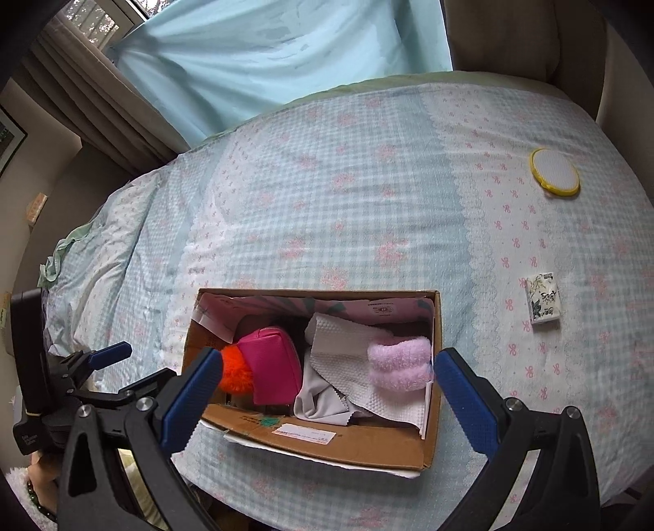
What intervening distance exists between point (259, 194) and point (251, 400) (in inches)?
16.17

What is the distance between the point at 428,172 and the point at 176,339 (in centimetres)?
59.0

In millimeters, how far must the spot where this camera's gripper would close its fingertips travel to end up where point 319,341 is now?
164

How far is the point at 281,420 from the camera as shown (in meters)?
0.28

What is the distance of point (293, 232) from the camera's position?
43.6cm

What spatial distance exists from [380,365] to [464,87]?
2.181 feet

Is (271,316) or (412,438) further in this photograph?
(271,316)

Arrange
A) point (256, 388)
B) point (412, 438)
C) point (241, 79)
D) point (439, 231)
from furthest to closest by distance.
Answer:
point (241, 79), point (439, 231), point (256, 388), point (412, 438)

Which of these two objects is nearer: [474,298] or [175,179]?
[474,298]

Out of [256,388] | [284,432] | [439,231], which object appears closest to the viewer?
[284,432]

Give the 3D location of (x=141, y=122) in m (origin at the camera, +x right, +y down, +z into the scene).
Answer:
(-0.784, -0.662, 0.681)

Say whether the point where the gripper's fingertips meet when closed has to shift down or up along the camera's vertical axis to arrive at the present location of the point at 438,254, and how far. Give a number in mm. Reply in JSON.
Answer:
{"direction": "up", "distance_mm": 72}

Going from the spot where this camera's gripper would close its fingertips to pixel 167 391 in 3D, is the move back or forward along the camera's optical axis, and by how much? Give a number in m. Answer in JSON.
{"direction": "back", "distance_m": 0.053}

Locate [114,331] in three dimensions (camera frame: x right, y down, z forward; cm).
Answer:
(-69.1, 16.8, 58.5)

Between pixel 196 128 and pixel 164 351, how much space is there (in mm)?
1102

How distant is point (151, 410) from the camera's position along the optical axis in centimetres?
6.4

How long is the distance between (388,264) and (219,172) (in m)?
0.56

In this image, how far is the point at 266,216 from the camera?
480 mm

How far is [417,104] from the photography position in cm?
45.0

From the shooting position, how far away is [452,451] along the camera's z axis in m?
0.23

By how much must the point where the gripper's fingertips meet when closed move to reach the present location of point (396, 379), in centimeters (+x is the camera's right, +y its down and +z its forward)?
(6.7, 6.2, 9.9)

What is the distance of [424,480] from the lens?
22.0cm

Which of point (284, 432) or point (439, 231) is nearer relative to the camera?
point (284, 432)

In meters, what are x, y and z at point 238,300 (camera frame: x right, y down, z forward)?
(-0.117, 0.027, 0.319)

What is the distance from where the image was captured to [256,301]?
1.039 ft

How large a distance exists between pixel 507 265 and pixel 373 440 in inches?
11.23

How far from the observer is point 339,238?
0.40m
